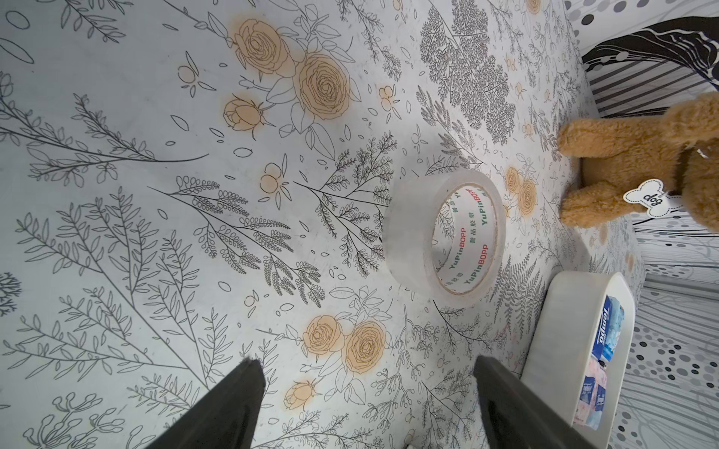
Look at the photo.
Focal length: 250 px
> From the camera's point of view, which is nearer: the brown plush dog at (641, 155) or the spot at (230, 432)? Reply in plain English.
The spot at (230, 432), it seems.
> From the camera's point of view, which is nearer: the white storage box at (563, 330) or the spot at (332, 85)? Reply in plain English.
The spot at (332, 85), it seems.
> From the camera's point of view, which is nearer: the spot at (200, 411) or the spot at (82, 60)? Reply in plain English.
The spot at (200, 411), it seems.
